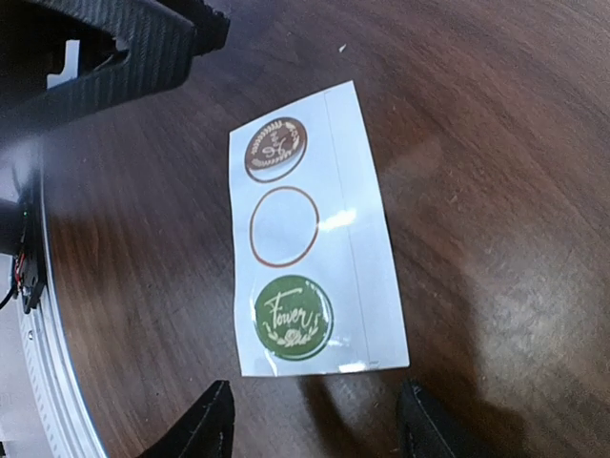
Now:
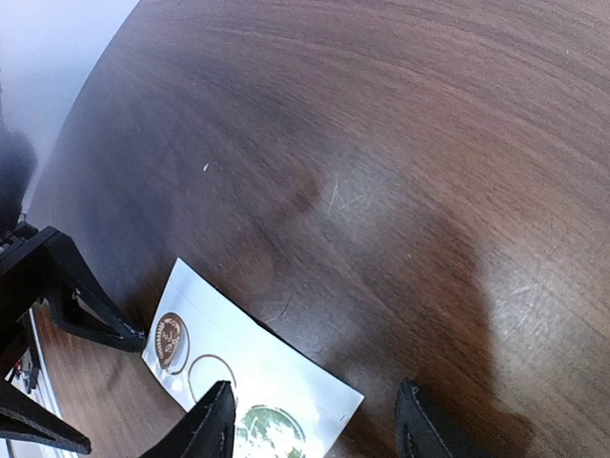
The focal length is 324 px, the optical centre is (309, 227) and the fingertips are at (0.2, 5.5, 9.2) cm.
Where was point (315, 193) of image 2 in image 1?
[491, 85]
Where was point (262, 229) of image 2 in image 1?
[427, 111]
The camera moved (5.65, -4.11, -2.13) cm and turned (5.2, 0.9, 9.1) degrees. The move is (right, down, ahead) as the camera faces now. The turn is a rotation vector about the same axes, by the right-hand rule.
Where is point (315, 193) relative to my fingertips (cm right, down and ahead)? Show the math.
In image 1: (491, 85)
Lens distortion: too large to triangulate
Depth by eye ≈ 13.0 cm
Right of the camera = (x - centre x) × depth / focal length = (315 - 309) × 13.0 / 324 = 0.2 cm
Down from the camera = (y - centre y) × depth / focal length = (193 - 227) × 13.0 / 324 = -1.4 cm
Offset = (right, down, depth) - fingertips = (0.2, -1.4, 13.0) - (0.2, 5.5, 9.2) = (0.0, -6.9, 3.8) cm
Would the fingertips close on that exact spot? no
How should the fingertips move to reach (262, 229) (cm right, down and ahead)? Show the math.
In image 1: (427, 111)
Lens distortion: large, but it mostly cancels out here
Without the rotation = (427, 111) rotated by (-5.2, -0.9, -9.1) degrees = (401, 128)
Parallax in x = 401 - 262 = 139 px
Pixels from centre = 401 - 309 = 92 px
Depth = (focal length × move right - pixels from centre × move ahead) / parallax = (324 × 5.65 - 92 × (-2.13)) / 139 = (1830.6 - (-195.96)) / 139 = 2026.56 / 139 = 14.6 cm
Right of the camera = (x - centre x) × depth / focal length = (262 - 309) × 14.6 / 324 = -2.1 cm
Down from the camera = (y - centre y) × depth / focal length = (229 - 227) × 14.6 / 324 = 0.1 cm
Offset = (right, down, depth) - fingertips = (-2.1, 0.1, 14.6) - (0.2, 5.5, 9.2) = (-2.3, -5.4, 5.4) cm
Would the fingertips close on that exact spot? no
